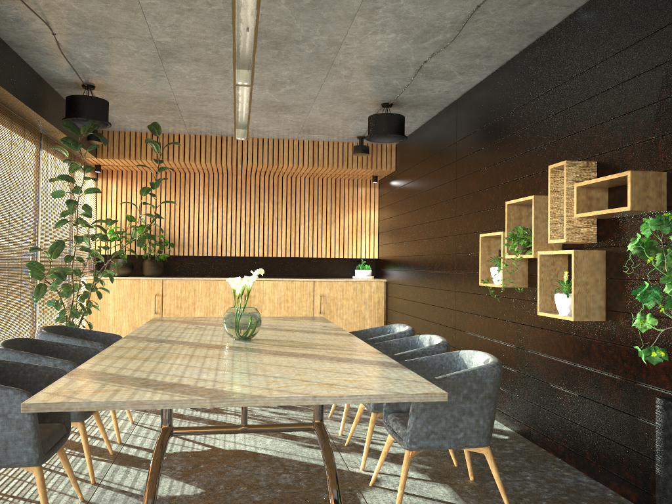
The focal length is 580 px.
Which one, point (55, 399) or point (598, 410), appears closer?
point (55, 399)

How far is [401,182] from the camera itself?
9143mm

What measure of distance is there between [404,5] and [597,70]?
1.50 metres

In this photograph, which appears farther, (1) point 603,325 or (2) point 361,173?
(2) point 361,173

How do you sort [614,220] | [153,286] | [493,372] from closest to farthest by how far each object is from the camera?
1. [493,372]
2. [614,220]
3. [153,286]

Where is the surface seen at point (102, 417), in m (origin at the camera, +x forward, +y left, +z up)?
(5.66, 2.28, -1.61)

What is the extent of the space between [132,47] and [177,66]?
57 centimetres

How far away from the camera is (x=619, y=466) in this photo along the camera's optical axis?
3.88 metres

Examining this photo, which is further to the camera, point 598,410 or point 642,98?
point 598,410

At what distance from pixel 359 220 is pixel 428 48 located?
17.7ft

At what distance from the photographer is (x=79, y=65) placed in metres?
5.89

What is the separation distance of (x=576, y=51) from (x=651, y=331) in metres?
2.20

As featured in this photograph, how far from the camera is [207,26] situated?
4.88 m

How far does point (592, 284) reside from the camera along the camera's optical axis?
4.04m

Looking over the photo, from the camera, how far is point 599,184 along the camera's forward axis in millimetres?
3861

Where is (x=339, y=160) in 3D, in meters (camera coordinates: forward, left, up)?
(9.35, -0.06, 1.47)

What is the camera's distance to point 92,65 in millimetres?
5903

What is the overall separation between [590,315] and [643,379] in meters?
0.54

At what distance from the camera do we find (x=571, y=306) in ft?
13.8

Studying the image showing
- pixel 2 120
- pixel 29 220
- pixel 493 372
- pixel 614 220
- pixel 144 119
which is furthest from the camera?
pixel 144 119

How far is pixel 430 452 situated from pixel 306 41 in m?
3.68

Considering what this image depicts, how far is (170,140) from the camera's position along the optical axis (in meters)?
8.92

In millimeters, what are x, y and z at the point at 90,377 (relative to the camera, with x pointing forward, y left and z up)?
(2922, 1231, -628)
